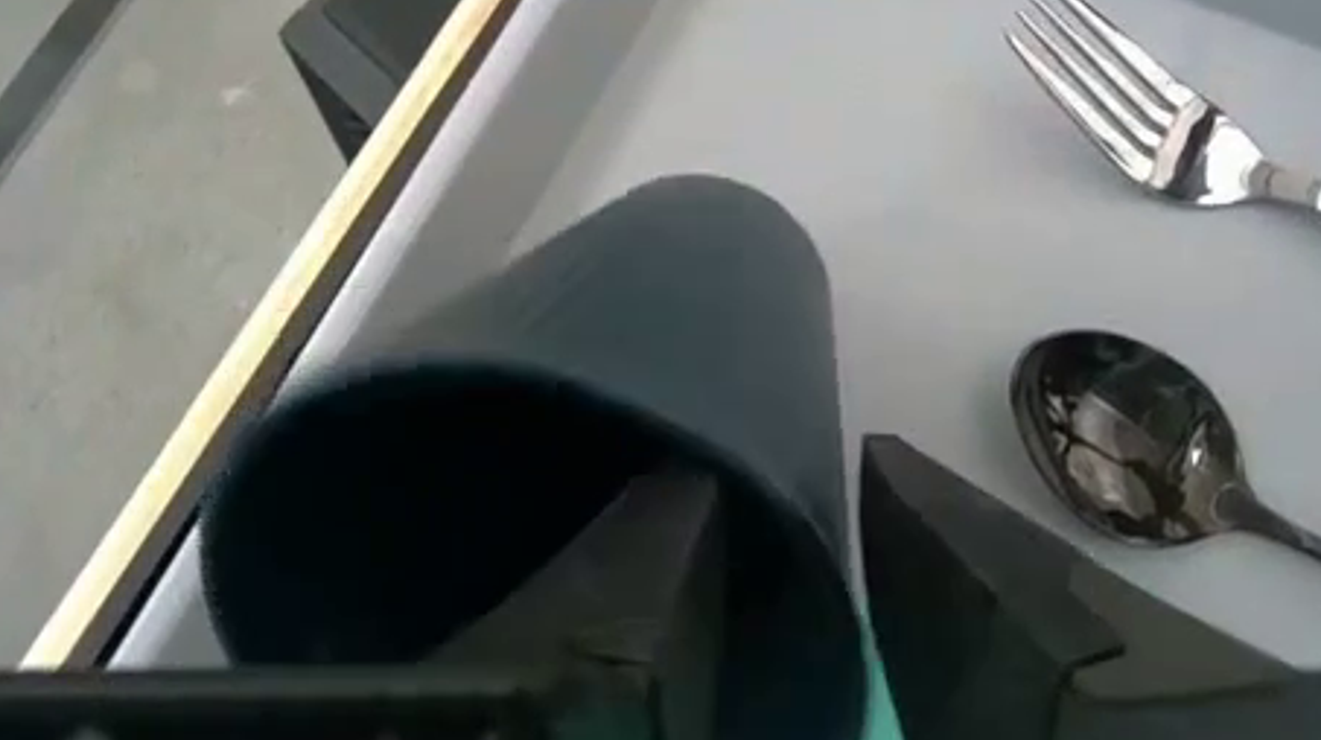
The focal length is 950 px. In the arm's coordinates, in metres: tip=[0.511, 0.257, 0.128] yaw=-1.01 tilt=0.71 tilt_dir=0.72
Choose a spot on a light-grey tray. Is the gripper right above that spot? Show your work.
Light-grey tray: pixel (750, 39)
Going straight down, the gripper lands at: (792, 473)
Gap right in the image ≈ -0.010 m
Gap up in the image ≈ 0.128 m
Image right, in the arm's axes = (cos(yaw), sin(yaw)) = (cos(-1.01), sin(-1.01)) = (0.532, -0.847)
Image up, in the arm's axes = (-sin(yaw), cos(yaw)) = (0.847, 0.532)
Move = gap right * image right + gap up * image up = -0.010 * (0.532, -0.847) + 0.128 * (0.847, 0.532) = (0.103, 0.077) m
Goal = tip + move = (0.511, 0.257) + (0.103, 0.077) = (0.614, 0.334) m
Distance to move = sqrt(0.103^2 + 0.077^2) = 0.129 m
Lined up (within 0.02 m)? 0.129 >= 0.02, so no
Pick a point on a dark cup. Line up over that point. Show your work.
Dark cup: pixel (389, 490)
Going straight down, the gripper lands at: (792, 473)
Gap right in the image ≈ -0.063 m
Gap up in the image ≈ 0.004 m
Image right, in the arm's axes = (cos(yaw), sin(yaw)) = (cos(-1.01), sin(-1.01)) = (0.532, -0.847)
Image up, in the arm's axes = (-sin(yaw), cos(yaw)) = (0.847, 0.532)
Move = gap right * image right + gap up * image up = -0.063 * (0.532, -0.847) + 0.004 * (0.847, 0.532) = (-0.030, 0.055) m
Goal = tip + move = (0.511, 0.257) + (-0.030, 0.055) = (0.481, 0.312) m
Distance to move = sqrt((-0.030)^2 + 0.055^2) = 0.063 m
Lined up before the move (within 0.02 m)? 0.063 >= 0.02, so no
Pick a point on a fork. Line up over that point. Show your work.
Fork: pixel (1173, 141)
Going straight down, the gripper lands at: (792, 473)
Gap right in the image ≈ 0.085 m
Gap up in the image ≈ 0.090 m
Image right, in the arm's axes = (cos(yaw), sin(yaw)) = (cos(-1.01), sin(-1.01)) = (0.532, -0.847)
Image up, in the arm's axes = (-sin(yaw), cos(yaw)) = (0.847, 0.532)
Move = gap right * image right + gap up * image up = 0.085 * (0.532, -0.847) + 0.090 * (0.847, 0.532) = (0.121, -0.024) m
Goal = tip + move = (0.511, 0.257) + (0.121, -0.024) = (0.632, 0.233) m
Distance to move = sqrt(0.121^2 + (-0.024)^2) = 0.123 m
Lined up before the move (within 0.02 m)? 0.123 >= 0.02, so no
